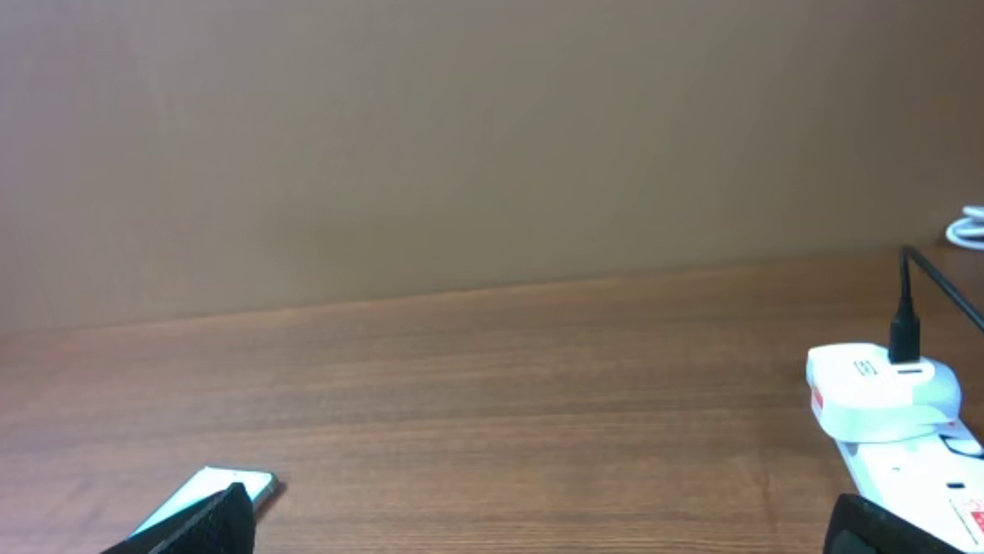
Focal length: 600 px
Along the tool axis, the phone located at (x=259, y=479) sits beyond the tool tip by 240 mm.
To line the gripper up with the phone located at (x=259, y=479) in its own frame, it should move 191 mm to the left and 203 mm down.
